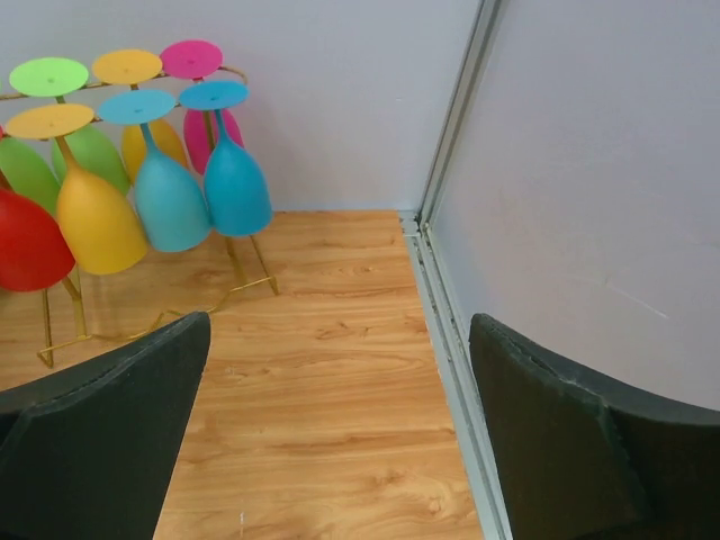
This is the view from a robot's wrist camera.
* **the spot at pixel 658,329 depth from viewpoint:** 367 millimetres.
* **estimated depth of the spot at pixel 524,453:** 102 millimetres.
* **range the spot at pixel 327,258 to the spot at pixel 524,453:** 698 millimetres.
* **deeper of the spot at pixel 327,258 and the spot at pixel 163,135:** The spot at pixel 327,258.
* **the spot at pixel 45,69 vs the spot at pixel 457,398 nearer camera:** The spot at pixel 45,69.
* **camera-to-spot at pixel 33,137 distance:** 394 millimetres.
